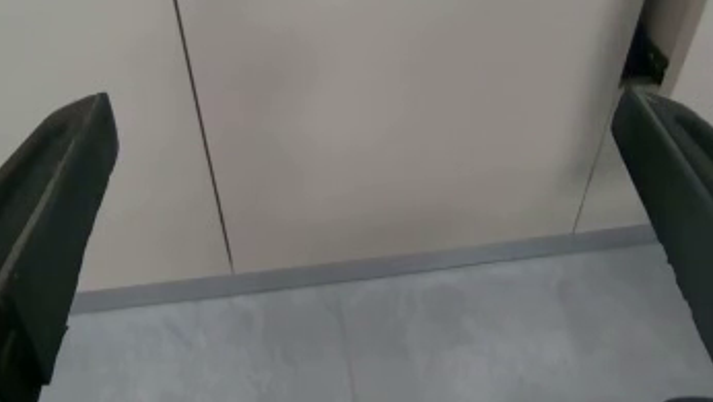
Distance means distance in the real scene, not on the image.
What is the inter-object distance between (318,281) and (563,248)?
340mm

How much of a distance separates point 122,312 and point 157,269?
0.589 ft

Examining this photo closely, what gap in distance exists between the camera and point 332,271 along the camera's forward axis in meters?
0.91

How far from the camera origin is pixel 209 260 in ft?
2.52

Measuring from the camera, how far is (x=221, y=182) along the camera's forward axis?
0.68m

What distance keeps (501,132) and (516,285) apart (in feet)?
0.98

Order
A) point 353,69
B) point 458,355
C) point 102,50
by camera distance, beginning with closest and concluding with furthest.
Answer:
point 102,50 < point 353,69 < point 458,355

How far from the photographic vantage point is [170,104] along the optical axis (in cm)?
59.2

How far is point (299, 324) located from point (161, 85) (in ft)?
1.39

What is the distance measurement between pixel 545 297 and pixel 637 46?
1.243 feet

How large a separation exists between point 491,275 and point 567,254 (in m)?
0.11

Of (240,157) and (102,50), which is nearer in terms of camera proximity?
(102,50)

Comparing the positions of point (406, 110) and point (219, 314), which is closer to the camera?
point (406, 110)

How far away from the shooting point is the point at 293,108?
2.047 feet

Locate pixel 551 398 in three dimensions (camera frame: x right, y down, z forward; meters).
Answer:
(0.229, 0.232, 0.833)

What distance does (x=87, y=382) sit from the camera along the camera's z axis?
0.84m

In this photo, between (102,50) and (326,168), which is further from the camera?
(326,168)

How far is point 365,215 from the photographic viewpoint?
2.486 ft

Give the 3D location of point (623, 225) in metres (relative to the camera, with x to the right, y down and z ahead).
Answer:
(0.326, 0.029, 0.852)

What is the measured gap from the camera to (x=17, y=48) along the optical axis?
0.52 m

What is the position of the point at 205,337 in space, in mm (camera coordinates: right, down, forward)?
(-197, 175, 882)

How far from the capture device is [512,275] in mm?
940

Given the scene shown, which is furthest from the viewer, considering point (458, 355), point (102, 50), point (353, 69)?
point (458, 355)
